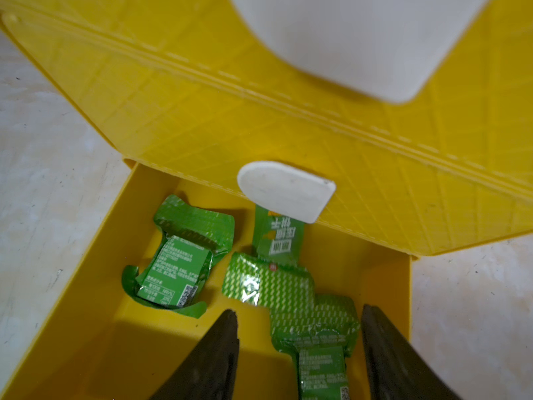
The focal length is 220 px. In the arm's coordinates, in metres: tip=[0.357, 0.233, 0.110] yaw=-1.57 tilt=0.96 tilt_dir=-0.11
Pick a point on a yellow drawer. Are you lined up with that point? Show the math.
Yellow drawer: pixel (109, 346)
Where the gripper would land if lowered straight down: (284, 319)
Offset right in the image ≈ -0.117 m
Offset up in the image ≈ -0.016 m
Image right, in the arm's axes = (cos(yaw), sin(yaw)) = (cos(-1.57), sin(-1.57)) = (0.001, -1.000)
Image up, in the arm's axes = (-sin(yaw), cos(yaw)) = (1.000, 0.001)
Move = offset right × image right + offset up × image up = -0.117 × (0.001, -1.000) + (-0.016) × (1.000, 0.001) = (-0.016, 0.117) m
Target = tip + move = (0.357, 0.233) + (-0.016, 0.117) = (0.341, 0.350) m
Distance to move = √((-0.016)² + 0.117²) = 0.118 m
Lined up (within 0.02 m)? 0.118 ≥ 0.02, so no
